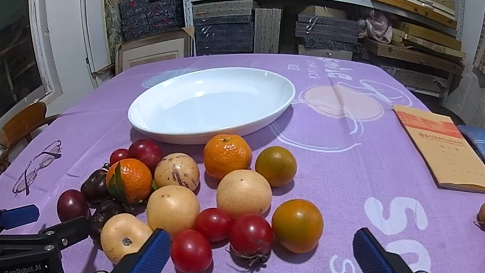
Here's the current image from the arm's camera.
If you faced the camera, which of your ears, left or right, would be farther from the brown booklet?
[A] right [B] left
A
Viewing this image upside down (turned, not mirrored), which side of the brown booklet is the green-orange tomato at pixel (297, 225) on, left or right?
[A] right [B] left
A
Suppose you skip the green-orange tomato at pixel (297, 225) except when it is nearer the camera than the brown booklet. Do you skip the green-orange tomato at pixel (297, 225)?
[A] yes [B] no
B
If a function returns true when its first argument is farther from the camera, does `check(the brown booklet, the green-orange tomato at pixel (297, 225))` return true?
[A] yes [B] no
A
